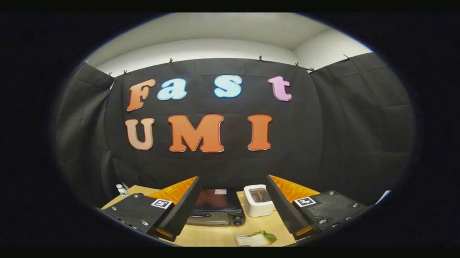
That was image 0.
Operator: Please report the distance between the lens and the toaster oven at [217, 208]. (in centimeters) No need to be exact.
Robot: 40 cm
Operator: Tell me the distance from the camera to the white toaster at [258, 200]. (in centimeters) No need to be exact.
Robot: 49 cm
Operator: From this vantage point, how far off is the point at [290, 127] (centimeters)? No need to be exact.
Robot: 85 cm
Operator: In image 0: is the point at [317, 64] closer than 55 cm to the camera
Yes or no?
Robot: no
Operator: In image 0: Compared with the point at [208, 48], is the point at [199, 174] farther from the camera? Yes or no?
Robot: no
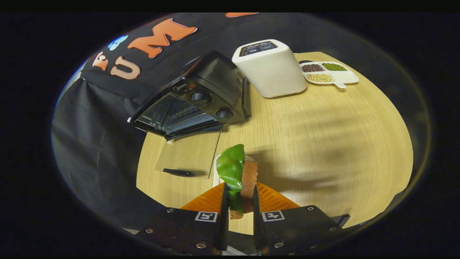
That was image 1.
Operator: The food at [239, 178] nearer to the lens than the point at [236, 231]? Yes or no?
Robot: yes
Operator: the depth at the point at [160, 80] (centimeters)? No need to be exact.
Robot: 84 cm
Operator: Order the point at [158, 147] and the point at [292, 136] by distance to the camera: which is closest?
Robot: the point at [292, 136]
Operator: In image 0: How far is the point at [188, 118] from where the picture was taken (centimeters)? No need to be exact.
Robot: 83 cm
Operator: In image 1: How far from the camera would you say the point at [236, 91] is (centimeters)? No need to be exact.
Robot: 29 cm
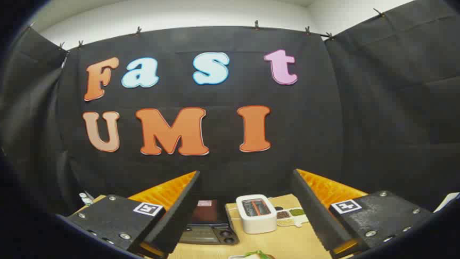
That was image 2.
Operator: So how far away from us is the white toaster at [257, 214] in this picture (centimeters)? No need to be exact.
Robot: 59 cm
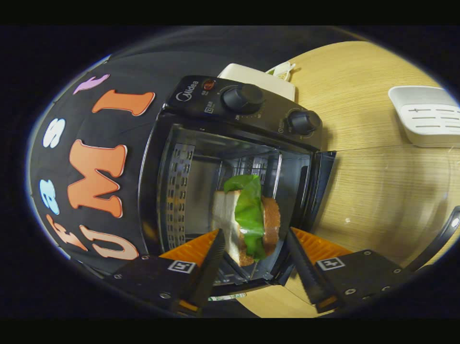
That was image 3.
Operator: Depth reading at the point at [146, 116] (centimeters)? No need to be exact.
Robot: 54 cm
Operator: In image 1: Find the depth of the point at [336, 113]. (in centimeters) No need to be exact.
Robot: 20 cm
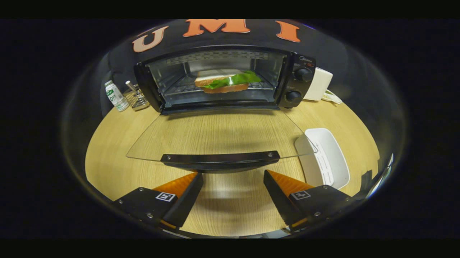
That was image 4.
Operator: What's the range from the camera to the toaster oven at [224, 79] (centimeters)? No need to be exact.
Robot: 20 cm
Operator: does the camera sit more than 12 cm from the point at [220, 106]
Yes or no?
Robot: yes
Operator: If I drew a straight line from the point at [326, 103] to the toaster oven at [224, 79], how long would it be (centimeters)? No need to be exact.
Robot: 41 cm
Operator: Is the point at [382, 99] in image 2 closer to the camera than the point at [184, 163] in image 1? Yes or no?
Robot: no
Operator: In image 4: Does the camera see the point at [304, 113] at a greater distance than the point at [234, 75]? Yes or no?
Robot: yes
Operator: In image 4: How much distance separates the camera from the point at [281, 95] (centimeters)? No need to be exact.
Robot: 23 cm
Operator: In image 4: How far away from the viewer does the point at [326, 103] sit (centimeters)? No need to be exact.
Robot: 34 cm
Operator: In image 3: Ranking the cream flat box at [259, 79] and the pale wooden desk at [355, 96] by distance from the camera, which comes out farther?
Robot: the cream flat box
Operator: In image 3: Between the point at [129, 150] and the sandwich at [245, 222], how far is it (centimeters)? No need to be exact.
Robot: 60 cm
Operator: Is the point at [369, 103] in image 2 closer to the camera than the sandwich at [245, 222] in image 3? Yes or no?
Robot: no
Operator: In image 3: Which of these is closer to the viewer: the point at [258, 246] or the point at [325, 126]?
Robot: the point at [258, 246]
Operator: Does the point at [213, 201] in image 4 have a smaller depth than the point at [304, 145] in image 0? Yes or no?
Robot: yes
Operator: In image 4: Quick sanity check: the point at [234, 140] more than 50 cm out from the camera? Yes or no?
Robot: no
